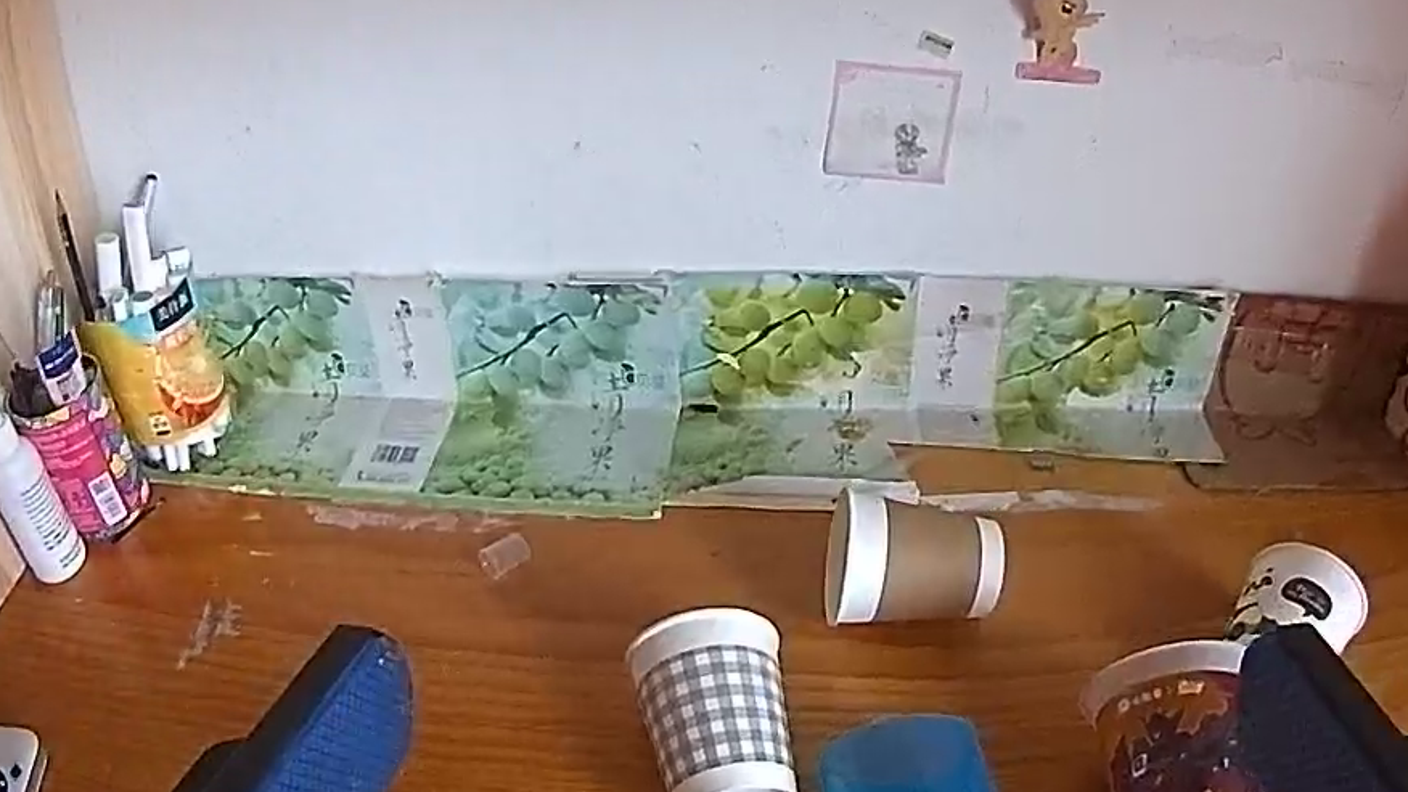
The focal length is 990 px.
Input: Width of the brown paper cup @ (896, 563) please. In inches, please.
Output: Approx. 2.3 in.
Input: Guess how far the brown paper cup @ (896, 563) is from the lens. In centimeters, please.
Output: Approx. 47.5 cm.
